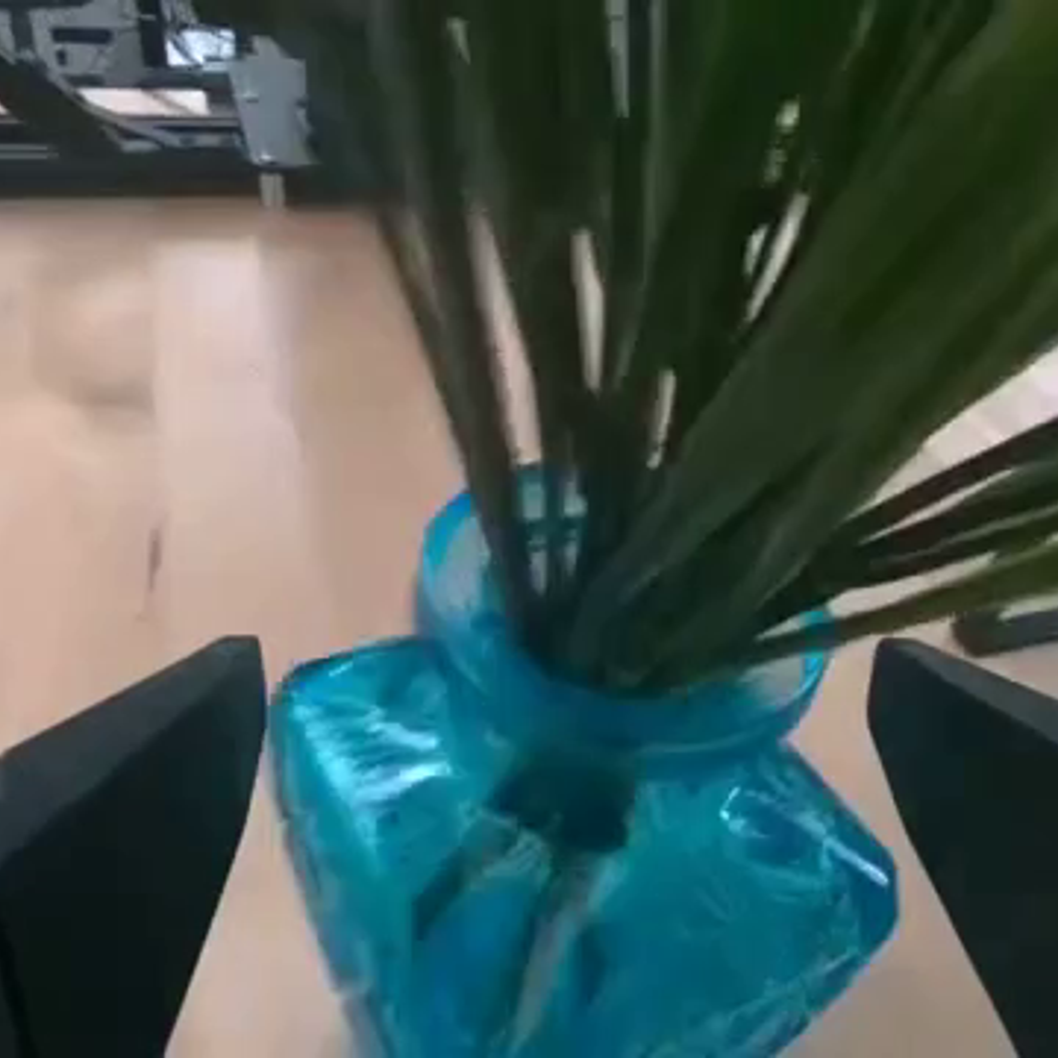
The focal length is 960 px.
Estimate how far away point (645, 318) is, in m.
0.07
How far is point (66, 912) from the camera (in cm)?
6.3
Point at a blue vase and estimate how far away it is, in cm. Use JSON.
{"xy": [595, 880], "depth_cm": 11.1}
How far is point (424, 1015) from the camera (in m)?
0.12
